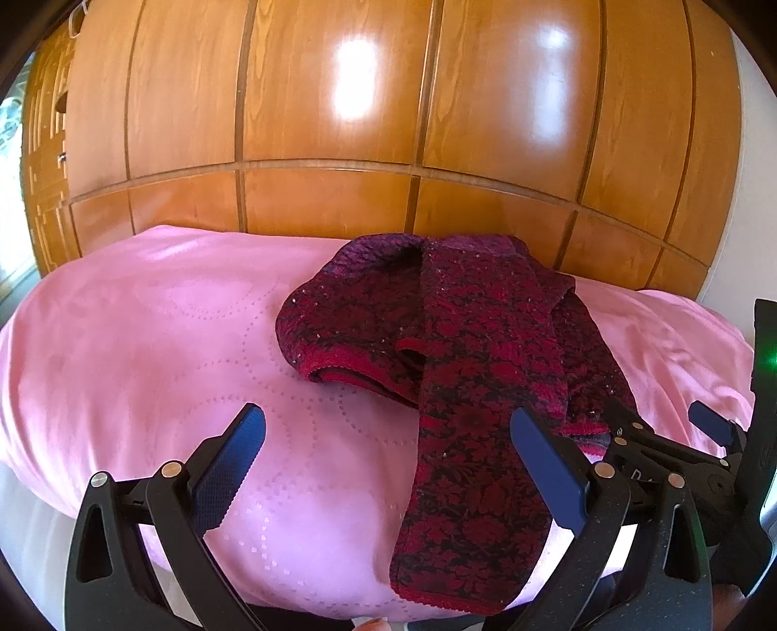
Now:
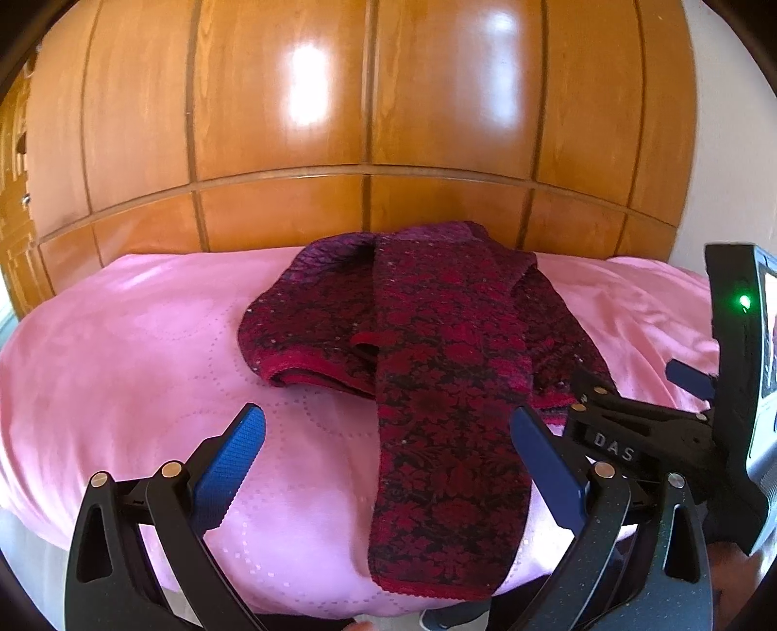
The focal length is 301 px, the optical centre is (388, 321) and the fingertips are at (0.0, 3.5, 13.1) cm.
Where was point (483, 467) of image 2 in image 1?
[515, 488]
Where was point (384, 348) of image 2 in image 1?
[432, 358]
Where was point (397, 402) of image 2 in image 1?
[441, 414]
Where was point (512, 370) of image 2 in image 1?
[551, 394]
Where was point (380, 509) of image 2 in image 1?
[411, 518]
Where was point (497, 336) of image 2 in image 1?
[539, 359]
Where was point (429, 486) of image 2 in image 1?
[463, 502]
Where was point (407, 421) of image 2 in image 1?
[450, 435]
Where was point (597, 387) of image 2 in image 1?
[634, 422]
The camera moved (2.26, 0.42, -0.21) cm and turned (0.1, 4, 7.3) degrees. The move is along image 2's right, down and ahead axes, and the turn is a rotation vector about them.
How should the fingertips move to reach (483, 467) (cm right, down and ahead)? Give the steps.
In image 1: (515, 488)
Lens distortion: too large to triangulate
Estimated depth ≈ 16.0 cm
Right of the camera ≈ 5.7 cm
Down from the camera ≈ 8.9 cm
From the fingertips = (right, down, depth) − fingertips = (5.7, 8.9, 16.0) − (0.0, 3.5, 13.1) = (5.7, 5.4, 2.9) cm
Would closing now pinch that exact spot? no
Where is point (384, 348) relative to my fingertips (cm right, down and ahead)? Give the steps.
In image 1: (432, 358)
Lens distortion: small
With the camera's turn undone = (432, 358) rotated by (-0.1, -4, -7.3) degrees = (415, 354)
Disparity in x = 415 − 384 = 31 px
Pixels from centre = 415 − 388 = 27 px
Depth = (focal length × move right − pixels from centre × move ahead) ÷ disparity = (301 × 2.26 − 27 × (-0.21)) ÷ 31 = (680.26 − (-5.67)) ÷ 31 = 685.93 ÷ 31 = 22.1 cm
Right of the camera = (x − centre x) × depth ÷ focal length = (384 − 388) × 22.1 ÷ 301 = -0.3 cm
Down from the camera = (y − centre y) × depth ÷ focal length = (348 − 321) × 22.1 ÷ 301 = 2.0 cm
From the fingertips = (right, down, depth) − fingertips = (-0.3, 2.0, 22.1) − (0.0, 3.5, 13.1) = (-0.3, -1.5, 9.0) cm
Would closing now pinch that exact spot? no
